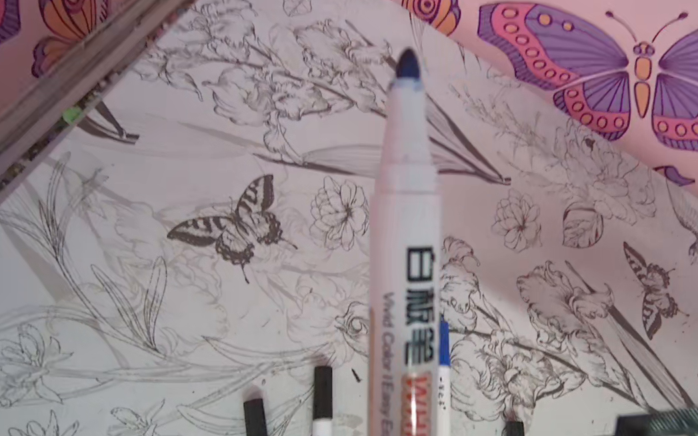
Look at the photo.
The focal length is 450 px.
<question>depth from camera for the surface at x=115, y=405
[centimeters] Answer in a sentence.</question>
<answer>The camera is separated from the surface at x=115, y=405 by 29.2 centimeters.</answer>
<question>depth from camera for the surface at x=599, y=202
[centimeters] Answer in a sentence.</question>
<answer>Along the camera's viewing axis, the surface at x=599, y=202 is 46.4 centimeters out.</answer>
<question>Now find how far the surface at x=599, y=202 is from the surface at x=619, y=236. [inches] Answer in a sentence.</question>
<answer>As the crow flies, the surface at x=619, y=236 to the surface at x=599, y=202 is 1.6 inches.</answer>
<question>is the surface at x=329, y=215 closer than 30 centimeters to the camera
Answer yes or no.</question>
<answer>no</answer>
